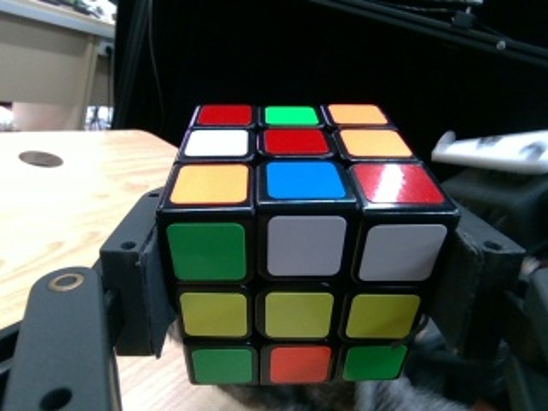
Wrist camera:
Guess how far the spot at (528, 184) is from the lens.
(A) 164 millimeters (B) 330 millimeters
A
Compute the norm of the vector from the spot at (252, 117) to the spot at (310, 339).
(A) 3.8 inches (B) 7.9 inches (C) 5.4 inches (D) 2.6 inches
D
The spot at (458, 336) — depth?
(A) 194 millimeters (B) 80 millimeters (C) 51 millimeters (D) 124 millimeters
B
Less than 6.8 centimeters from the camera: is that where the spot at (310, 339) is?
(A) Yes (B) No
B
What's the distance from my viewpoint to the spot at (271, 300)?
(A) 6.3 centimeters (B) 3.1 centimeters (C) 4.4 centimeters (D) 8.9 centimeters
D
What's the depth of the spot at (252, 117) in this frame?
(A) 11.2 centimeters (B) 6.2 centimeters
A
